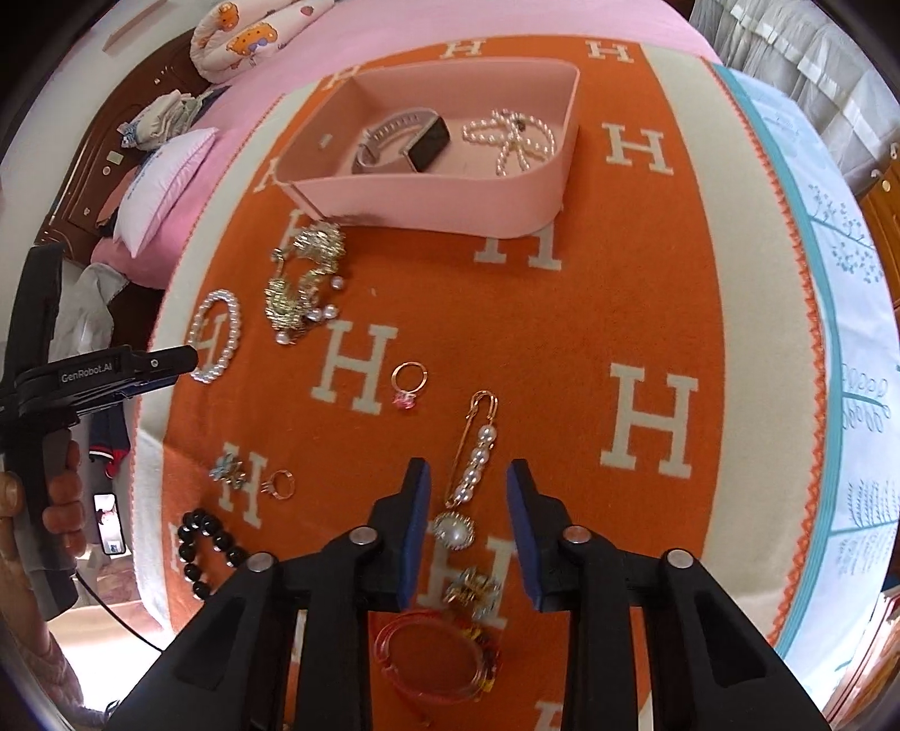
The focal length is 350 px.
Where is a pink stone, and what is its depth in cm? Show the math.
Location: (409, 382)
Edges: (410, 361), (410, 409)
Size in pixels = 409 - 361 = 48 px
Real size ~ 2.7 cm
Distance = focal length * real size / size in pixels = 350 * 2.7 / 48 = 19.7 cm
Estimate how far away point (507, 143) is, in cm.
20.2
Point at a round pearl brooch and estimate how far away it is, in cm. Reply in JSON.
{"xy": [453, 529], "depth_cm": 16.6}
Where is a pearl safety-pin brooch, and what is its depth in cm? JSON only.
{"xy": [476, 449], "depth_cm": 17.3}
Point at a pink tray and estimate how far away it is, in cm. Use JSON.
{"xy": [427, 196], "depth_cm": 16.9}
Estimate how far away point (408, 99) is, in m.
0.221
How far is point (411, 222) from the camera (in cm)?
20.0
